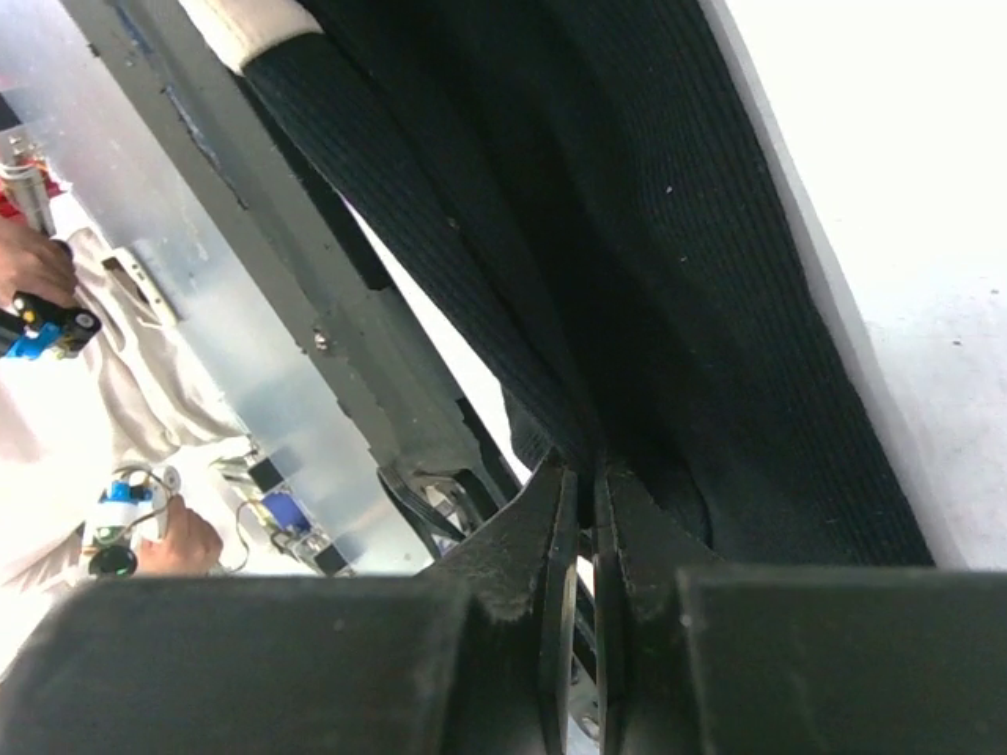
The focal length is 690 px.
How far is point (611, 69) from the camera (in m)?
0.13
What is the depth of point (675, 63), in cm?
11.8
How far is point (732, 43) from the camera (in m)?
0.11
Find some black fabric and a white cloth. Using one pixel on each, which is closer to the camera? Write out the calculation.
Black fabric: at (526, 132), depth ≈ 14.0 cm
White cloth: at (44, 420), depth ≈ 90.0 cm
Compare the depths: 14.0 < 90.0
Answer: black fabric
